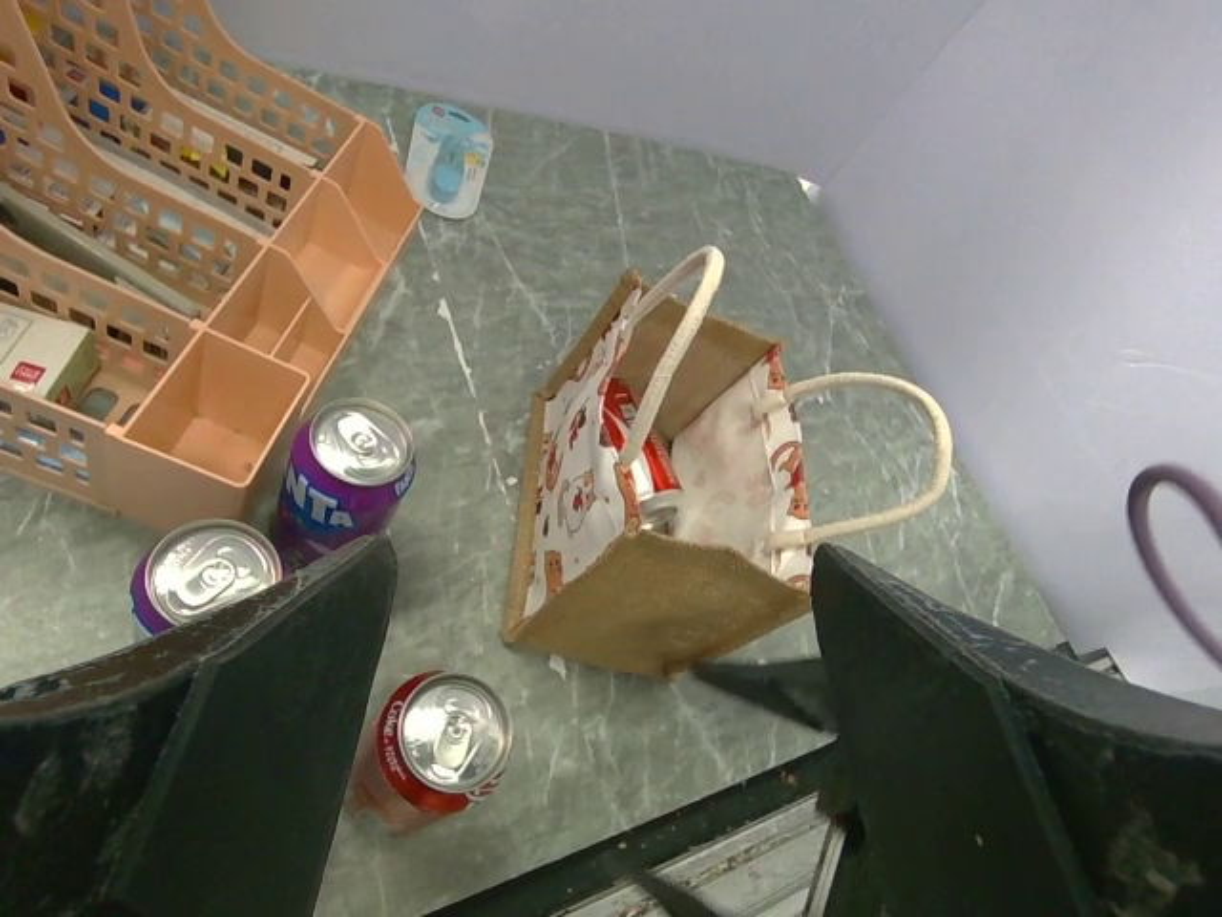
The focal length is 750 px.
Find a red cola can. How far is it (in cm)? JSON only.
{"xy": [434, 749], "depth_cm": 33.2}
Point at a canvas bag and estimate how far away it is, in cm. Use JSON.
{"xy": [608, 593], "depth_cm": 43.9}
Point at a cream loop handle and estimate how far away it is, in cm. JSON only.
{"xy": [778, 400], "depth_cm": 53.0}
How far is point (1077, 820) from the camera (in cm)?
6.7
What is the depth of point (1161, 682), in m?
0.77
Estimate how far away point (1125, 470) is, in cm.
78.8
